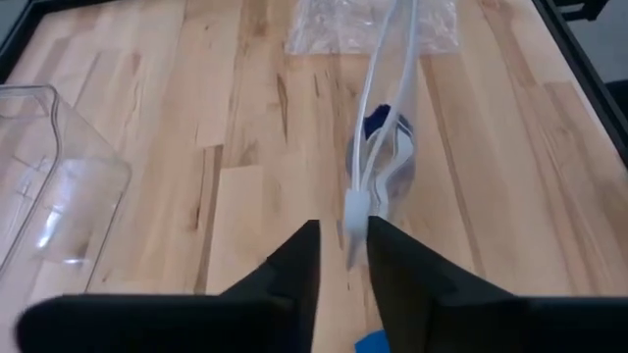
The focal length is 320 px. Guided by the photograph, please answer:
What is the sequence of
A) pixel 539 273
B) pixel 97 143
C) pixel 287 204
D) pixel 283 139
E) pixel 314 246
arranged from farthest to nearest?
pixel 97 143 → pixel 283 139 → pixel 287 204 → pixel 539 273 → pixel 314 246

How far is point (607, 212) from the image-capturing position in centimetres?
24.9

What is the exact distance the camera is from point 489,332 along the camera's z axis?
0.145 ft

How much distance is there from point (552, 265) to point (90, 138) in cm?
49.2

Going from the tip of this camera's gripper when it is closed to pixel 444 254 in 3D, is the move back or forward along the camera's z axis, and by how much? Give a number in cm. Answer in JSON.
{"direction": "forward", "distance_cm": 14.6}

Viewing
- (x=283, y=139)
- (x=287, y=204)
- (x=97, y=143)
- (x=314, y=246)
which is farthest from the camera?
(x=97, y=143)

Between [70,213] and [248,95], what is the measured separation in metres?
0.23

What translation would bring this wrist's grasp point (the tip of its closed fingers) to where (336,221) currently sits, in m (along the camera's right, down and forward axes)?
(0.007, 0.018, 0.175)

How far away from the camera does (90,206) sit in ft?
1.10

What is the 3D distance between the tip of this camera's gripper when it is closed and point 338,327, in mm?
164

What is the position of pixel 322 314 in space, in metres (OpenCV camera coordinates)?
(0.005, 0.106, 0.250)

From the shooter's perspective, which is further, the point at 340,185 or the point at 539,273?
the point at 340,185

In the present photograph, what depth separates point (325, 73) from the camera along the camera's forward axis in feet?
1.22

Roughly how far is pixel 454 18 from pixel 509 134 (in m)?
0.17

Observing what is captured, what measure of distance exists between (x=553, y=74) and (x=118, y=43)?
1.852 feet

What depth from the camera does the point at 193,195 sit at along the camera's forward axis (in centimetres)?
32.2

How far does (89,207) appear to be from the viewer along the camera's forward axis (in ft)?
1.10

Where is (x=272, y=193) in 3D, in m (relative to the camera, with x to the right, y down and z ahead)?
(-0.043, 0.014, 0.308)

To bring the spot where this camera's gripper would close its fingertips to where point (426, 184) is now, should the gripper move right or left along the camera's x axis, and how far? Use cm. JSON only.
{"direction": "right", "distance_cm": 8.9}

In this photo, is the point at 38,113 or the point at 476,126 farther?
the point at 38,113

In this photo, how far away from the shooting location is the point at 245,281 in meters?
0.06

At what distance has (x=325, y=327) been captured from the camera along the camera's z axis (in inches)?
9.64

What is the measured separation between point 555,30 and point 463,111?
0.488 ft

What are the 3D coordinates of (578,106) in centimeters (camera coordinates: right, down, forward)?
(24.7, -6.9, 29.6)

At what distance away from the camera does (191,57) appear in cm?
42.5

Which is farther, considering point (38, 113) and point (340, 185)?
point (38, 113)

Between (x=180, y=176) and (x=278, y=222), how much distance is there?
12.5cm
